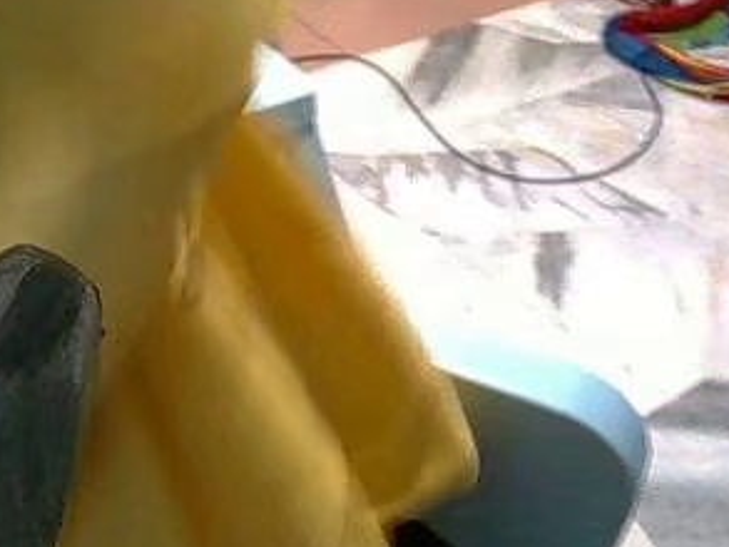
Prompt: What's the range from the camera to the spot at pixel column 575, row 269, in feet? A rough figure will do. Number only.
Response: 4

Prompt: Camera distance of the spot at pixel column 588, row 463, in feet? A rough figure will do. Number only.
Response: 1

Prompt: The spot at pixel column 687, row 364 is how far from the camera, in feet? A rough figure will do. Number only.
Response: 4

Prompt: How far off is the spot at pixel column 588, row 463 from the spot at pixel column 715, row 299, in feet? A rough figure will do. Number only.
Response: 3

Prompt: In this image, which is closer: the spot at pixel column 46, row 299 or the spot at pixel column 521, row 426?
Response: spot at pixel column 46, row 299

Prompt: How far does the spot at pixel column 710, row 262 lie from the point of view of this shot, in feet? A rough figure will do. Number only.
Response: 4

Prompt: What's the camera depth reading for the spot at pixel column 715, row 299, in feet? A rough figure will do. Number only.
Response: 4

